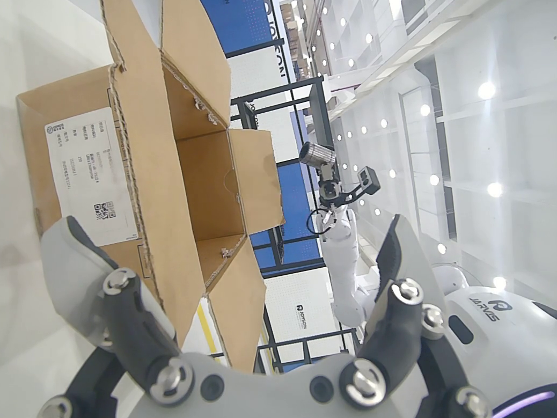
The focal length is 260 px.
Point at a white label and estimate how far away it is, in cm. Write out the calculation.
Position in the image: (84, 152)
Edges: (76, 115), (104, 245)
Span in the image = sqrt((104 - 76)**2 + (245 - 115)**2) = 133 px
Physical span ~ 12.8 cm
Distance = focal length * physical span / span in the image = 260 * 12.8 / 133 = 25.0 cm
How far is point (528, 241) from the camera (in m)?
3.753
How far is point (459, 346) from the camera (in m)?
0.411
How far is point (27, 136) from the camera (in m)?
0.245
